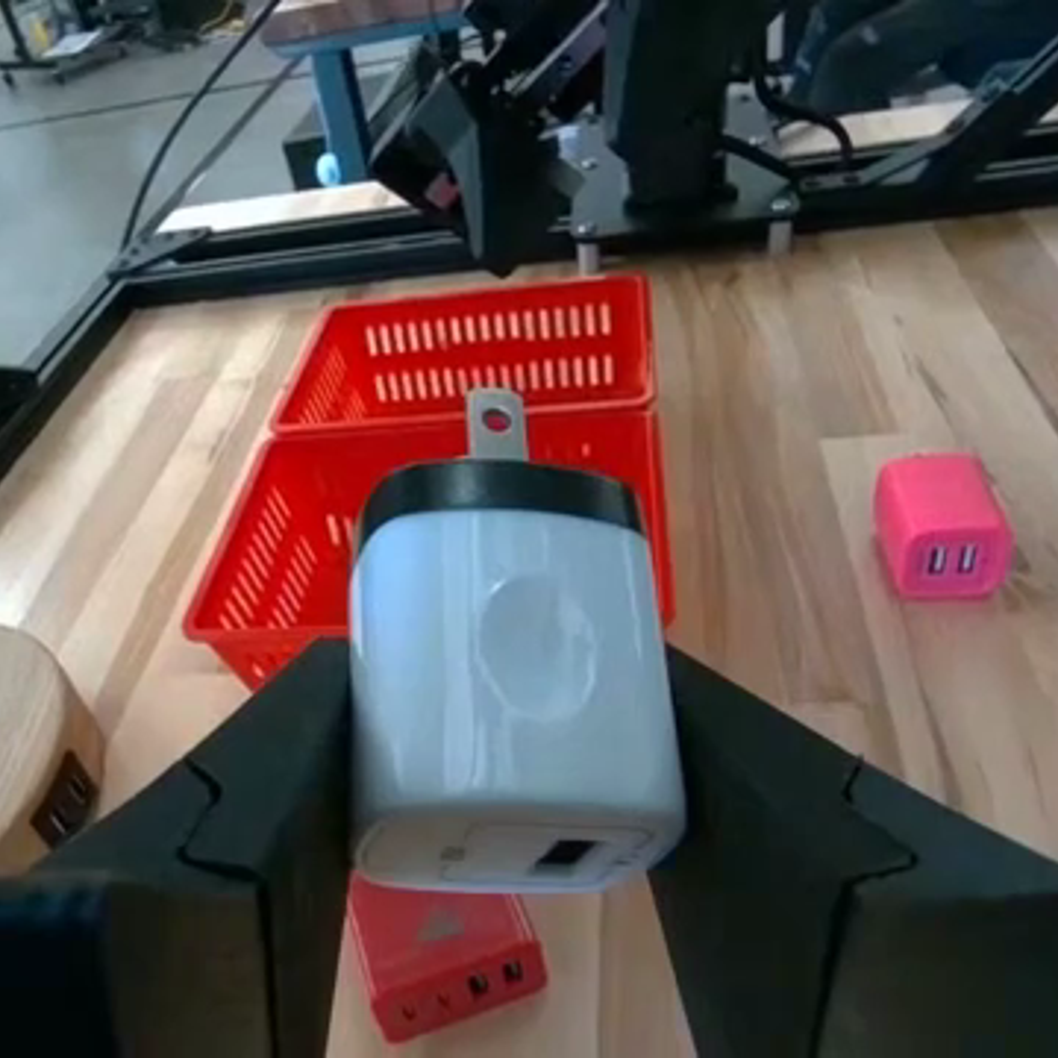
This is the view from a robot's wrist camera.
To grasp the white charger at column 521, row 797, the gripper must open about 3 cm.
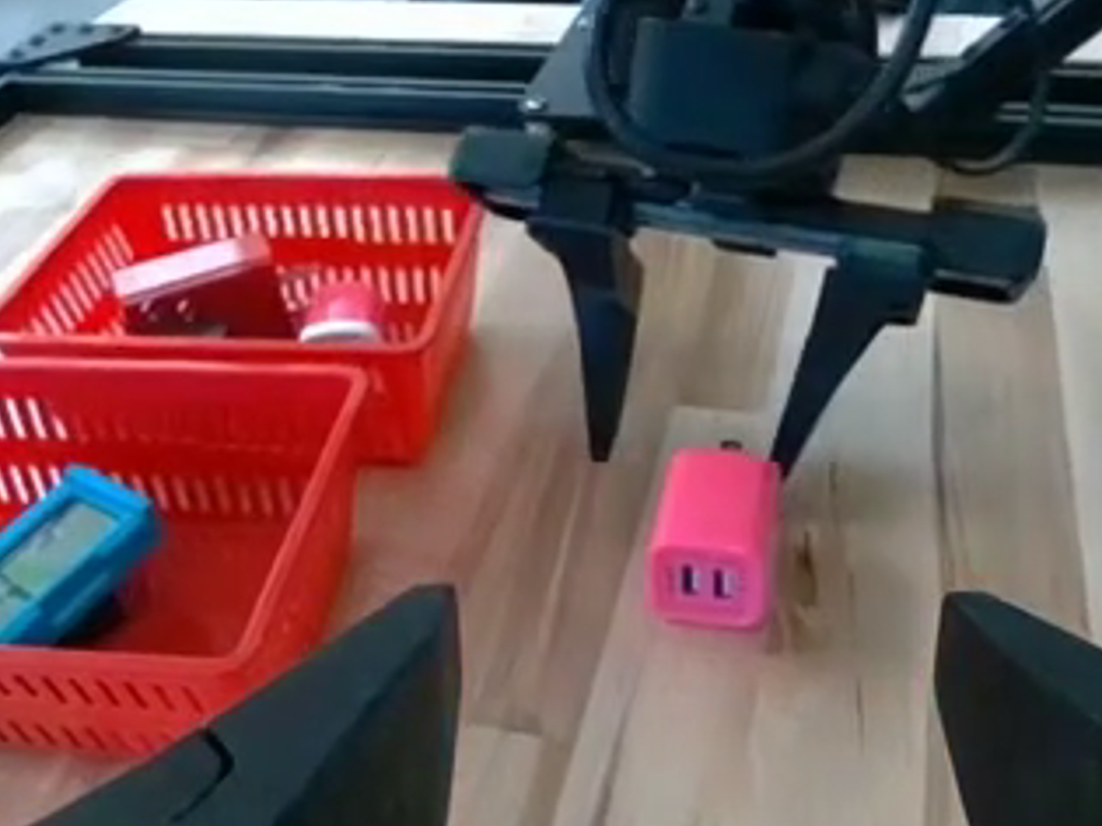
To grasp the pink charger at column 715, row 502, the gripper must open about 3 cm.
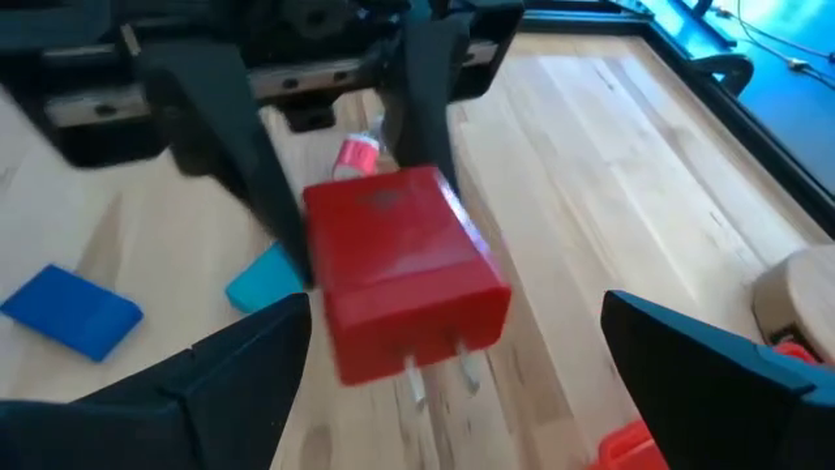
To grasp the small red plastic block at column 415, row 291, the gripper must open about 4 cm.
